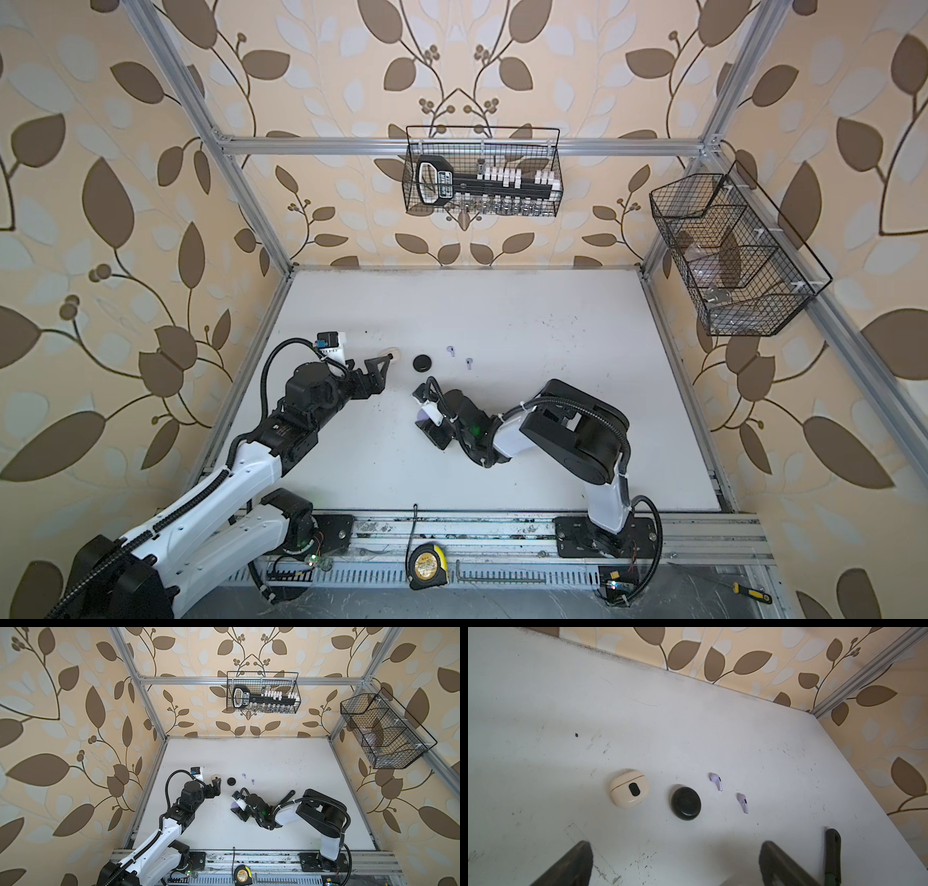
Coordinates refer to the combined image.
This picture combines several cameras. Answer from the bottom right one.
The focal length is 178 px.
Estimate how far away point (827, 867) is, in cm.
32.3
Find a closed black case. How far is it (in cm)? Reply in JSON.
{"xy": [685, 803], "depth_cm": 27.5}
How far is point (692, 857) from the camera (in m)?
0.25
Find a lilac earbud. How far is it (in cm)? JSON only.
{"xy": [716, 780], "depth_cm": 34.0}
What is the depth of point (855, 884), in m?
0.34
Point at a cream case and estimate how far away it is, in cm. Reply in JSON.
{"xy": [628, 789], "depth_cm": 24.7}
